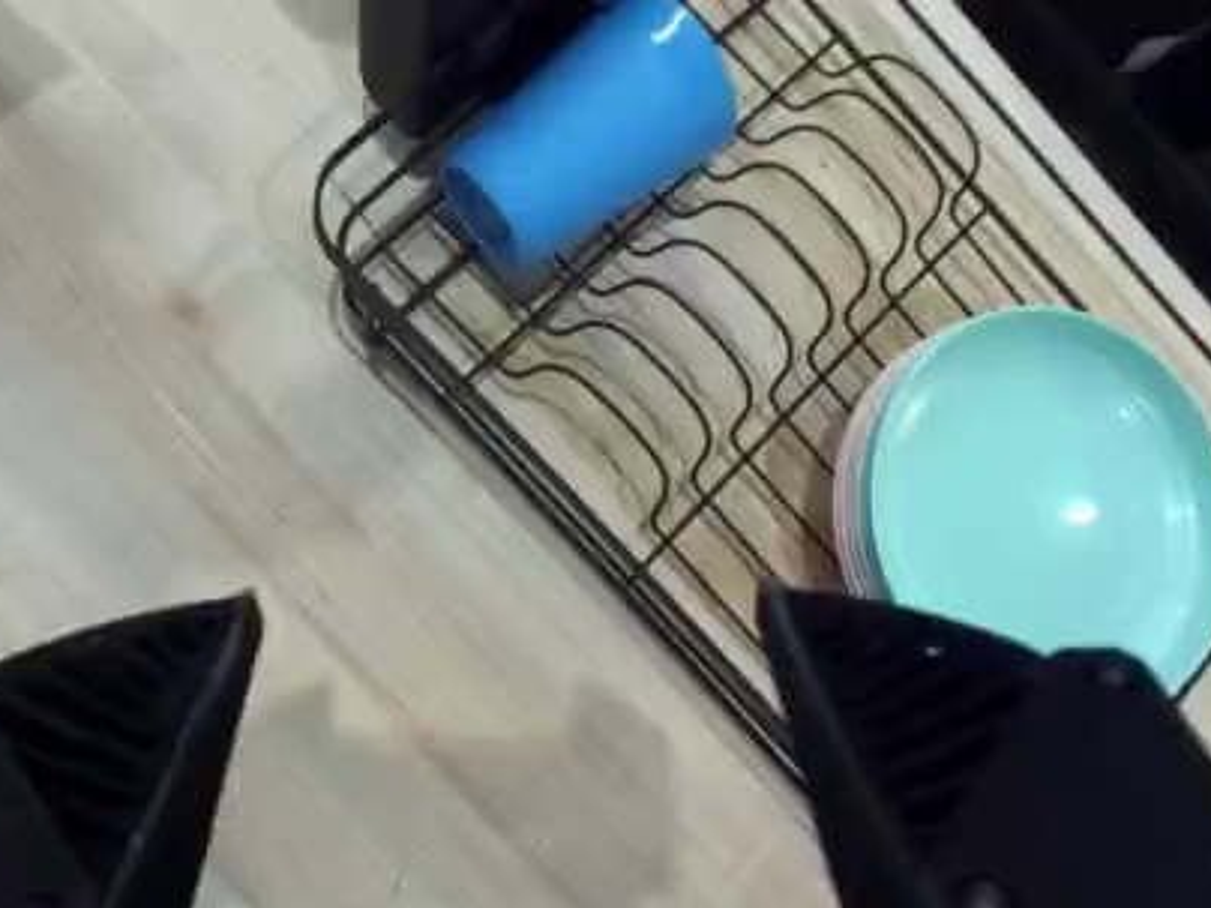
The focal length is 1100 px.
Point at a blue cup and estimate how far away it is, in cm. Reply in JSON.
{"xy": [618, 118], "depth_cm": 41.4}
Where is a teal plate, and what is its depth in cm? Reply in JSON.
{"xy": [1053, 504], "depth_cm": 47.6}
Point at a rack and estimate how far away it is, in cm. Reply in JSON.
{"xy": [645, 373], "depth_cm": 49.0}
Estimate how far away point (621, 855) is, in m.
0.459
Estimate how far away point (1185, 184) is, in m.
1.516
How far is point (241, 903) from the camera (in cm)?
42.5
